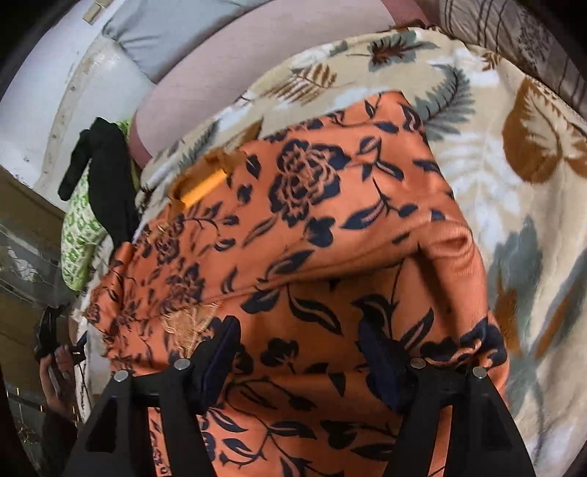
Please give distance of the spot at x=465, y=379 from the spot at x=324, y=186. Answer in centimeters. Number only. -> 14.3
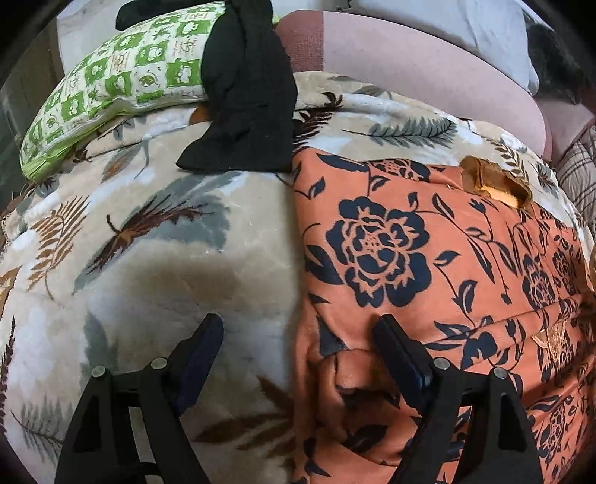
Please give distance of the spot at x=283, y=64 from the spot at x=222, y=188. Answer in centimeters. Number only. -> 22.8
